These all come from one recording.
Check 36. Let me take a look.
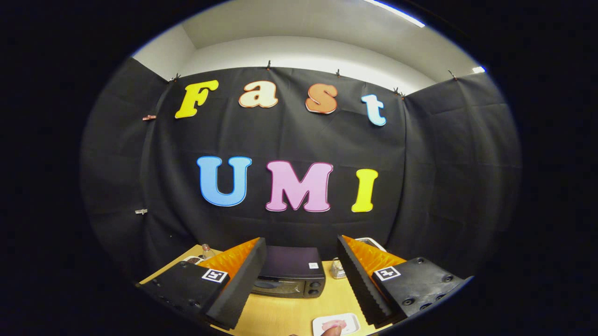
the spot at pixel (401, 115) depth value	910 mm.
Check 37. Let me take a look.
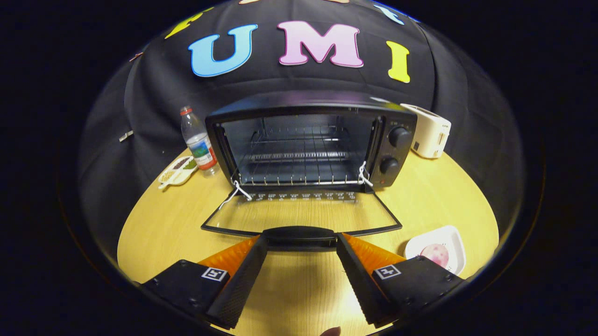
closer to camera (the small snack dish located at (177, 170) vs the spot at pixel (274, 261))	The spot at pixel (274, 261).
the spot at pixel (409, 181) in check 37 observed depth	331 mm.
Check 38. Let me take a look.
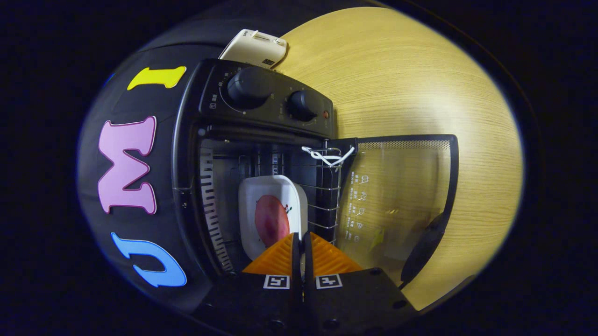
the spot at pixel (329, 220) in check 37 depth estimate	257 mm.
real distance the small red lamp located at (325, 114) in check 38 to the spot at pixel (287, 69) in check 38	266 mm.
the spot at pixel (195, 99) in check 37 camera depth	497 mm.
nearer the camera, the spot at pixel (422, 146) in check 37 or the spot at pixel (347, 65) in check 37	The spot at pixel (422, 146) in check 37.
